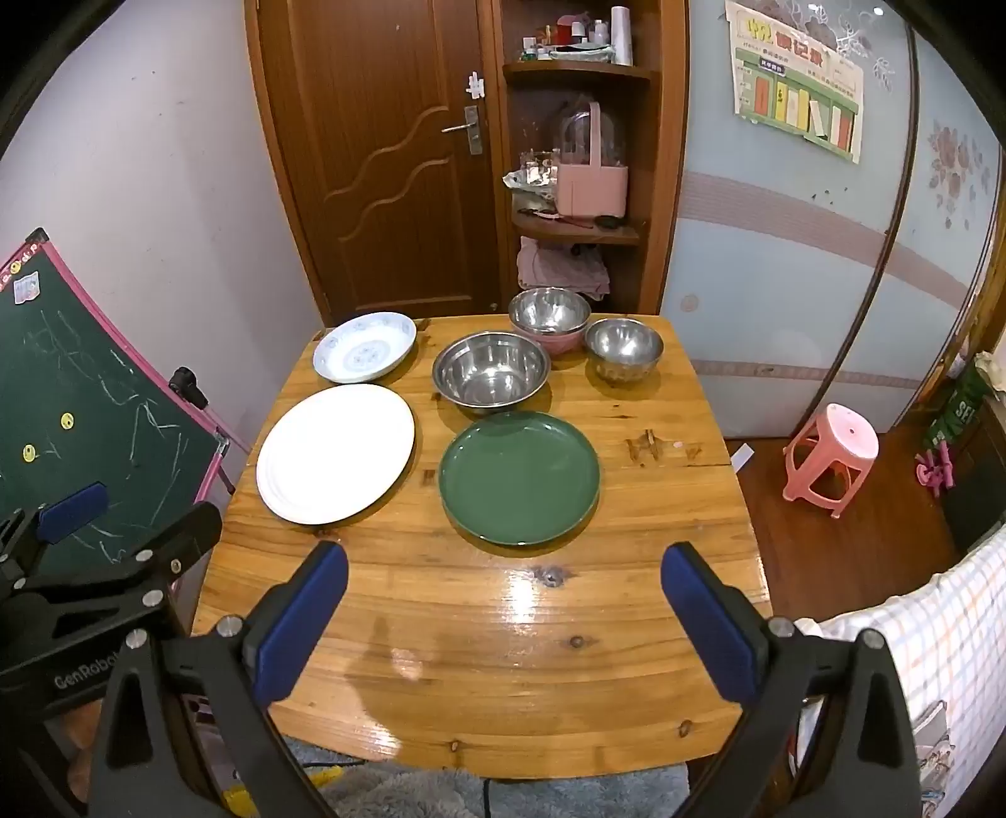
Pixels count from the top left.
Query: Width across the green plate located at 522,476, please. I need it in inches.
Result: Maybe 6.9 inches.
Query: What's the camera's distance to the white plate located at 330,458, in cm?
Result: Its depth is about 47.0 centimetres.
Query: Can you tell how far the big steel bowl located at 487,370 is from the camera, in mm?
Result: I'd estimate 537 millimetres.
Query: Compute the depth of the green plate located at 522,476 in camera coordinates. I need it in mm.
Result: Approximately 428 millimetres.
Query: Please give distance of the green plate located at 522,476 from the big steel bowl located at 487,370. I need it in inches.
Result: ~7.0 inches
